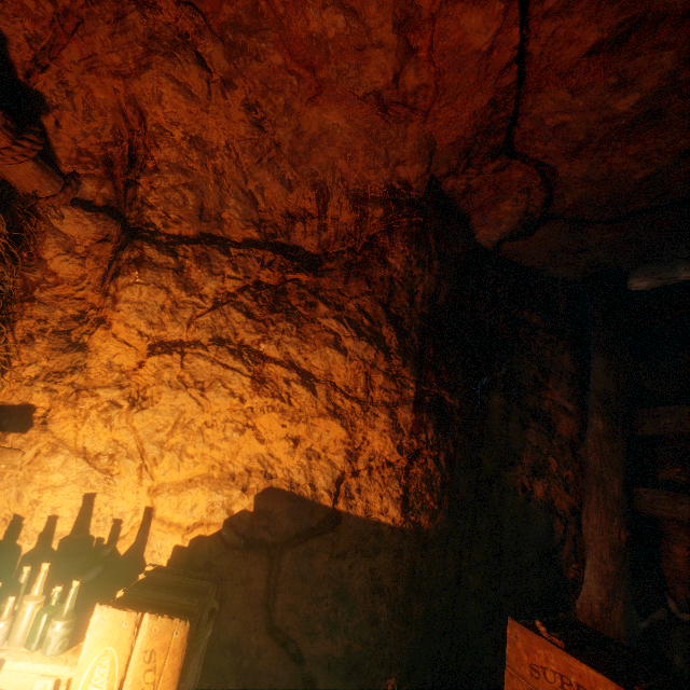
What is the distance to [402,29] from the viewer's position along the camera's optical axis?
6.09ft

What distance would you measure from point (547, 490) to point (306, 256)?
336 centimetres

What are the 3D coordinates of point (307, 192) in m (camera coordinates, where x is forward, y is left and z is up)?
(3.28, 0.35, 1.45)

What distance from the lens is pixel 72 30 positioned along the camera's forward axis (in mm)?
2225

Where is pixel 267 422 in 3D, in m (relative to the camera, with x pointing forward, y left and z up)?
(3.07, 0.69, -0.69)

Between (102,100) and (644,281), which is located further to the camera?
(644,281)

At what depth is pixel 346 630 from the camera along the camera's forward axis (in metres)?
2.67

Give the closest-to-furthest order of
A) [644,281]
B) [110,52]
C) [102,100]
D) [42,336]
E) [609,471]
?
[110,52], [102,100], [42,336], [609,471], [644,281]

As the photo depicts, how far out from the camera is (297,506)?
9.89ft

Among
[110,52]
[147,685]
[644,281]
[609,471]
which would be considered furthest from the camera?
[644,281]

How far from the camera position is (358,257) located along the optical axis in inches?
126

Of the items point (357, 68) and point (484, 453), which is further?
point (484, 453)

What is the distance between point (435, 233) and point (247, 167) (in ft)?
5.67

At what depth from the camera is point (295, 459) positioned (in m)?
3.05

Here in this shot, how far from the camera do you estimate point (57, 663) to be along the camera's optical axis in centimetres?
212

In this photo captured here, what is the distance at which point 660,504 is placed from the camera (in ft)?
9.60

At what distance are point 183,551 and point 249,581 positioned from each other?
24.4 inches

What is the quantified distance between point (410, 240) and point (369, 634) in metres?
3.19

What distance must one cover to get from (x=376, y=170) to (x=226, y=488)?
10.0 ft

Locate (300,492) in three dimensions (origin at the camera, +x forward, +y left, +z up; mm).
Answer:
(3029, 393, -1292)

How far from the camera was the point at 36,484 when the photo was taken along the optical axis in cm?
280

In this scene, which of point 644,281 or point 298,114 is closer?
point 298,114

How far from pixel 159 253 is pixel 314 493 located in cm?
242
